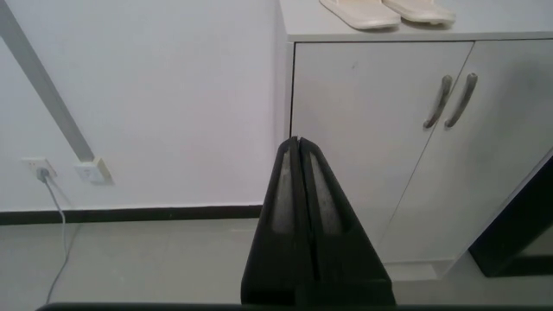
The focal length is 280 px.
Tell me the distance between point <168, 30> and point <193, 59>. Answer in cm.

7.2

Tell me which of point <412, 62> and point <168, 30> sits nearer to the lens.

point <412, 62>

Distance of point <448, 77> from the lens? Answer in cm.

37.6

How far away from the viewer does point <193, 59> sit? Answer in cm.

59.7

